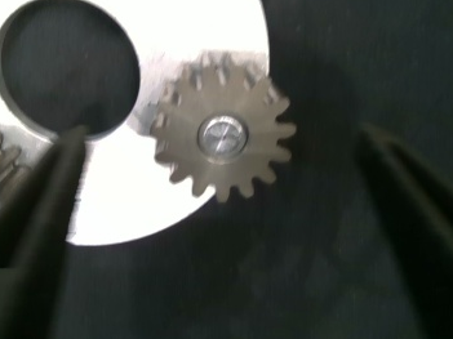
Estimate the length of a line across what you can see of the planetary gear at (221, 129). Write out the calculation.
Actual span ≈ 4.0 cm
Edge pixels: (164, 95), (275, 162)
Apparent span = √((275 - 164)² + (162 - 95)²) = 130 px
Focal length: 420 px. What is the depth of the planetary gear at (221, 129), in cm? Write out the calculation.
Distance = focal length × actual span / apparent span = 420 × 4.0 / 130 = 12.9 cm
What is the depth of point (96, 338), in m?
0.20
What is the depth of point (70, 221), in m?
0.11
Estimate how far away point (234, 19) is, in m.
0.14
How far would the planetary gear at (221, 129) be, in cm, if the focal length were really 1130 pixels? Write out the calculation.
Distance = focal length × actual span / apparent span = 1130 × 4.0 / 130 = 34.8 cm
